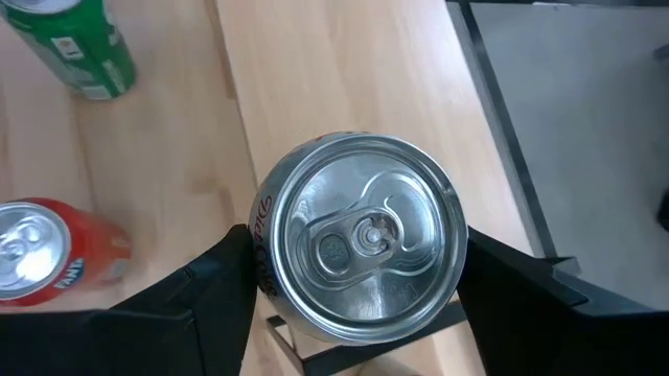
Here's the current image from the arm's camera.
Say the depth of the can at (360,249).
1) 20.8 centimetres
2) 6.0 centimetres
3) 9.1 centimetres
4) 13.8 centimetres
3
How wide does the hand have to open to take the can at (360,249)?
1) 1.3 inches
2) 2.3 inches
2
